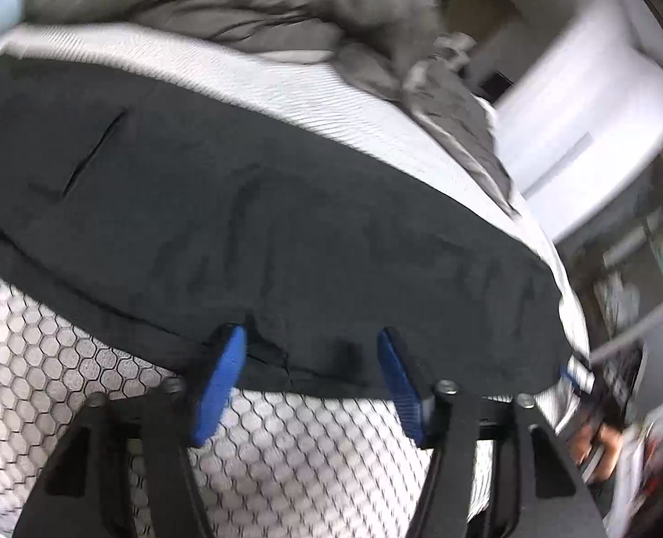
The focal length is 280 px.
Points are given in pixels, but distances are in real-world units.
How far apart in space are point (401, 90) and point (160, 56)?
55.8cm

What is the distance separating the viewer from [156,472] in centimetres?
4.1

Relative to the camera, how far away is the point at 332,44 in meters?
0.51

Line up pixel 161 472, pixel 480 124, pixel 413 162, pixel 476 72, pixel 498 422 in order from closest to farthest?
1. pixel 161 472
2. pixel 498 422
3. pixel 413 162
4. pixel 480 124
5. pixel 476 72

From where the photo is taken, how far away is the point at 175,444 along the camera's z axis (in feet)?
0.17

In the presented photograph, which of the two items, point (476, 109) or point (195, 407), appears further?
point (476, 109)

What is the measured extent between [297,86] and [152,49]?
0.25m

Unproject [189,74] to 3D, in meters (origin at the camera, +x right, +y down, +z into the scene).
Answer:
(-0.179, -0.254, 0.265)

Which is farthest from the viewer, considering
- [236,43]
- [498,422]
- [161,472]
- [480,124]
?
[480,124]

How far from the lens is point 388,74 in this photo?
0.57 m

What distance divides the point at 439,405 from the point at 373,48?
777mm

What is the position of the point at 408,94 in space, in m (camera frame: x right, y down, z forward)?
(0.200, -0.433, 0.589)

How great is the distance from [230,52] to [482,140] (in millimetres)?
832

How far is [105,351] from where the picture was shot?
0.10 m

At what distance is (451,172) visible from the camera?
1.935ft

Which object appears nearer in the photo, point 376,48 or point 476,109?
point 376,48

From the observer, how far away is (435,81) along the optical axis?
1.900ft

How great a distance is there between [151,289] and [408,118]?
680mm

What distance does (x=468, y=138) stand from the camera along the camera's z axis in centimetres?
73.8

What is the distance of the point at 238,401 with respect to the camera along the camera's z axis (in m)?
0.13

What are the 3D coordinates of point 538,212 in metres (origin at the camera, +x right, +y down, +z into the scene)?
(1.592, -0.420, 1.698)

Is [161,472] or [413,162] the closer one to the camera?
[161,472]

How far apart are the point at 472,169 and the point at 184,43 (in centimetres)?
70.0
